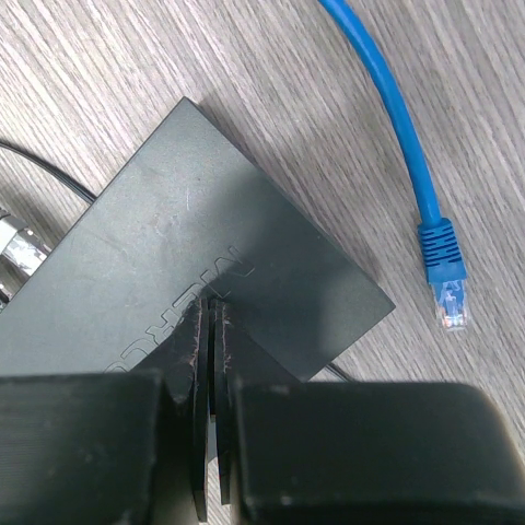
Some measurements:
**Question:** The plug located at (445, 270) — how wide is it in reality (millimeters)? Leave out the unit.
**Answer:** 13

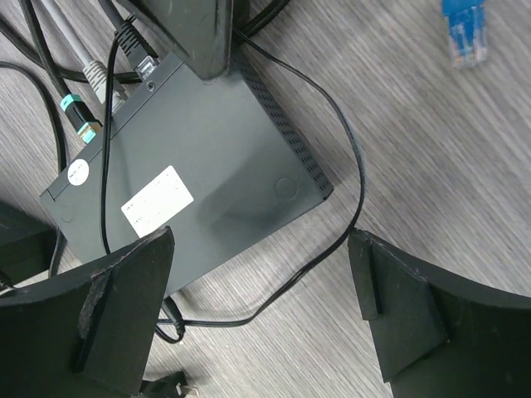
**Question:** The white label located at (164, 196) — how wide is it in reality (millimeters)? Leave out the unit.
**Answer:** 22

